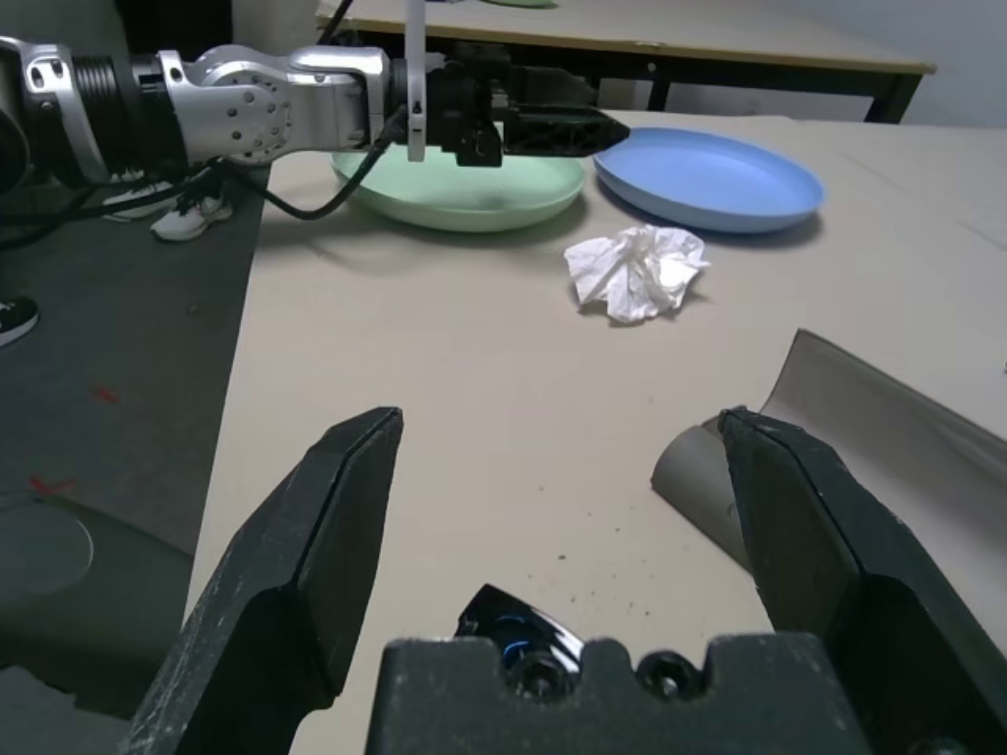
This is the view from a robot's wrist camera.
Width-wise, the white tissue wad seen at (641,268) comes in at 52 mm.
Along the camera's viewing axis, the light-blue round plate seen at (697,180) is 528 mm out.
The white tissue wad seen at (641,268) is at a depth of 351 mm.
